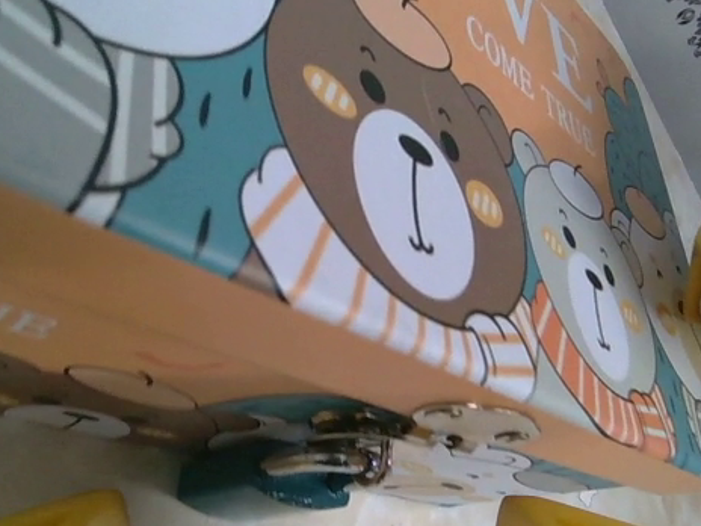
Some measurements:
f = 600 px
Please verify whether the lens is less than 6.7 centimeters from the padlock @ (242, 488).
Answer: no
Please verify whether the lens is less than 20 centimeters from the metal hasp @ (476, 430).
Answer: yes
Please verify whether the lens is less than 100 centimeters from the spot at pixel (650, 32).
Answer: yes
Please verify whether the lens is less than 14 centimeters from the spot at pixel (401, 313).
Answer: yes
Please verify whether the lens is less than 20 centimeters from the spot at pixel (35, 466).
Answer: yes
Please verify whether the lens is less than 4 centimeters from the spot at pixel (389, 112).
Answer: no
